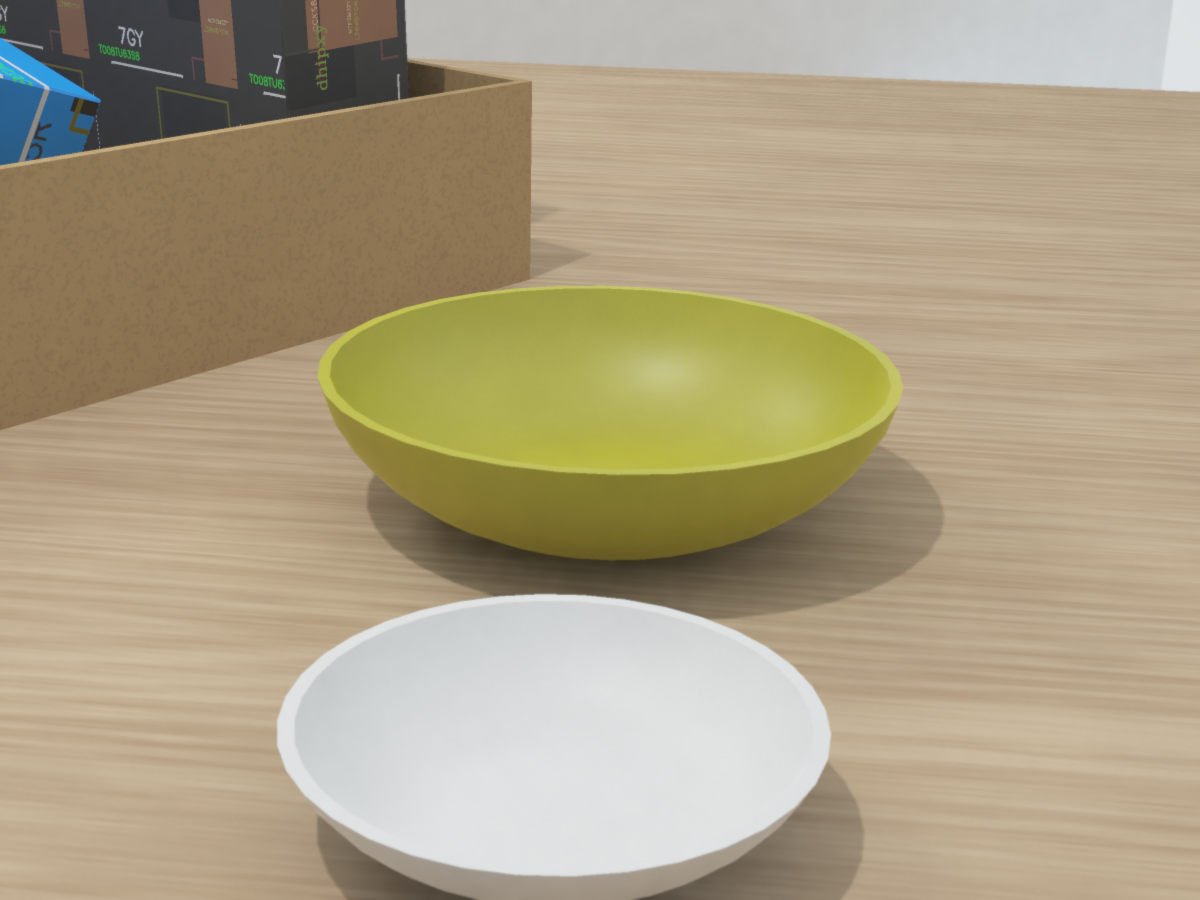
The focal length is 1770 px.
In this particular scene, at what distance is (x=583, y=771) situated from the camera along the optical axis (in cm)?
33.8

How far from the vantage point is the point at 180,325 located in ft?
1.807

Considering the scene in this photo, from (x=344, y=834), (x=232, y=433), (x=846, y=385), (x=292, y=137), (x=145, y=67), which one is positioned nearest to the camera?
(x=344, y=834)

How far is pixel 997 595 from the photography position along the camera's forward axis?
0.424m

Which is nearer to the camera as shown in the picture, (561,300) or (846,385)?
(846,385)

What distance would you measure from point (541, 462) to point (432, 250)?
16.6cm

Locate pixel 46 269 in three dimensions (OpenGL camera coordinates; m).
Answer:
(-0.159, 0.052, -0.509)

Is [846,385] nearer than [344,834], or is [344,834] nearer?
[344,834]

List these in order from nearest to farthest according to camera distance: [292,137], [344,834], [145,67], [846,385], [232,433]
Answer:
[344,834] → [846,385] → [232,433] → [292,137] → [145,67]

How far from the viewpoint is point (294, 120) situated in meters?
0.565

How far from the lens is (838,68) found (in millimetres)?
4962

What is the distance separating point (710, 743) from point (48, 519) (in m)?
0.200

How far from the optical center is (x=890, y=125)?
38.64 inches

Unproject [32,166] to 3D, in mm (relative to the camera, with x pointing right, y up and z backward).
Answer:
(-160, 80, -497)

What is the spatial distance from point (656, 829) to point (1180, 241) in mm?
517

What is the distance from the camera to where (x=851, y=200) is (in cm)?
80.9

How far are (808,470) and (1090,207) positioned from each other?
45.5 cm

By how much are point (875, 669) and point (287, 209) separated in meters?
0.276

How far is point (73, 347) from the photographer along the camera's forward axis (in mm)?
523

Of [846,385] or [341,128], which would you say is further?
[341,128]

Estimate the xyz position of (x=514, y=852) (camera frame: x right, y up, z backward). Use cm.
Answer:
(-1.5, -7.1, -31.3)

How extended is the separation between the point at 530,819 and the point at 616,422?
0.202 m

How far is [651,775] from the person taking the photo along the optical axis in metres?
0.337
